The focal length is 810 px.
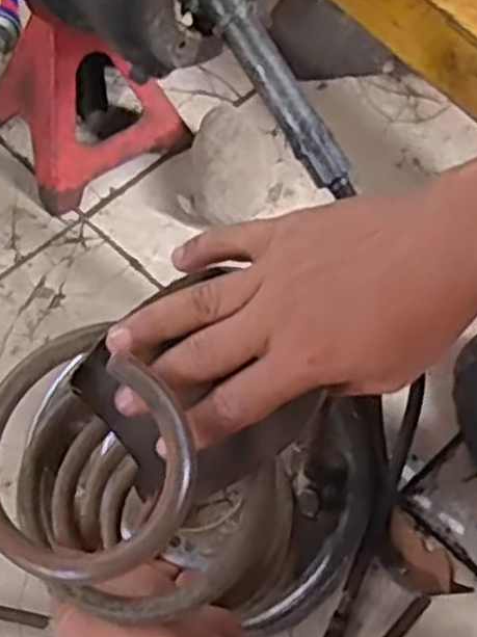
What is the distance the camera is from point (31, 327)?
2.472 ft

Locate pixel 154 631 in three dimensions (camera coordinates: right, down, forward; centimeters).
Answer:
(-3.9, 14.4, 36.5)

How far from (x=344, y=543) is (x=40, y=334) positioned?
0.337 m

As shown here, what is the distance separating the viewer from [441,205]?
34.3 centimetres

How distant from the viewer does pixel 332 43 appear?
0.976 metres

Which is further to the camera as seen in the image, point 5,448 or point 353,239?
point 5,448

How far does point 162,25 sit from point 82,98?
31.8 cm

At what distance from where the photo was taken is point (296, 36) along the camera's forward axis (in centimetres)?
99.9

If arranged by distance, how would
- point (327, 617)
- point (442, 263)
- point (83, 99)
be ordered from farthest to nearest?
1. point (83, 99)
2. point (327, 617)
3. point (442, 263)

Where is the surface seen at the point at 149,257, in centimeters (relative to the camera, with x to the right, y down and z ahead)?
(-8.9, -6.0, 80.0)

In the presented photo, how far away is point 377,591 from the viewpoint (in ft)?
2.130

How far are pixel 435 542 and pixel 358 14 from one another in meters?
0.501

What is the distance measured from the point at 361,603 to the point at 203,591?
326 millimetres

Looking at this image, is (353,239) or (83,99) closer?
(353,239)

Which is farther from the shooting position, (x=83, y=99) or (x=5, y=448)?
(x=83, y=99)

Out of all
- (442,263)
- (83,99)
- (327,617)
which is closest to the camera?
(442,263)

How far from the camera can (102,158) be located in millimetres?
817

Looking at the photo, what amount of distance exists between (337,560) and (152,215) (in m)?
0.392

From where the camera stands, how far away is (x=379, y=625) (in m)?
0.636

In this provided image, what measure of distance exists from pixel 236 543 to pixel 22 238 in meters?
0.526

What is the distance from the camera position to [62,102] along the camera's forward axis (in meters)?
0.764

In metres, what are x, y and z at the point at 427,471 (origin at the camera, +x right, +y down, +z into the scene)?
(0.158, 0.130, 0.704)

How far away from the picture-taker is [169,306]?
367mm
